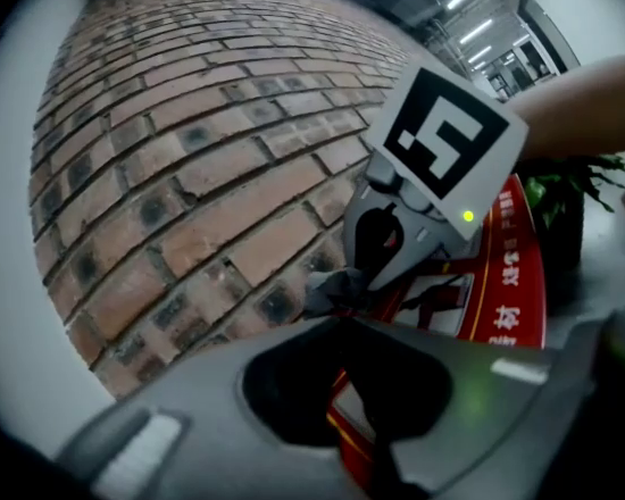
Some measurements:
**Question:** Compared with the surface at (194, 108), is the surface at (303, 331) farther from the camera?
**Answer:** no

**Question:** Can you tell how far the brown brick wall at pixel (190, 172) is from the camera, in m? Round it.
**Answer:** 0.17

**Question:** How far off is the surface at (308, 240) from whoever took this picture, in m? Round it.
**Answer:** 0.22

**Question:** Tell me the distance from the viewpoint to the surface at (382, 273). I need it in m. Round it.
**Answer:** 0.15

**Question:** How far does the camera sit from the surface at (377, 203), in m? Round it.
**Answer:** 0.14

